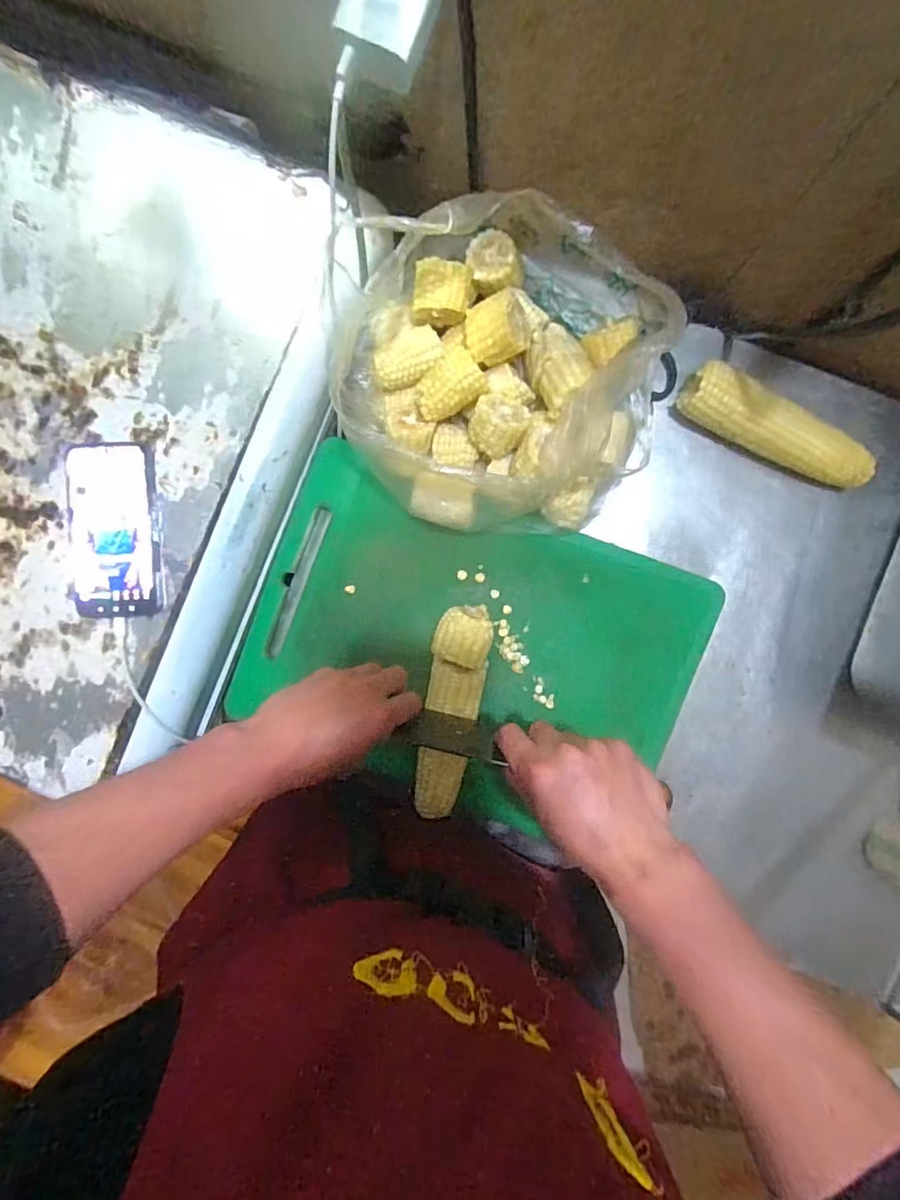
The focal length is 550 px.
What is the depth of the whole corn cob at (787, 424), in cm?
55.9
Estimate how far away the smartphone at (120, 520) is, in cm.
52.0
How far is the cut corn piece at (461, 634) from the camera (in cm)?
56.1
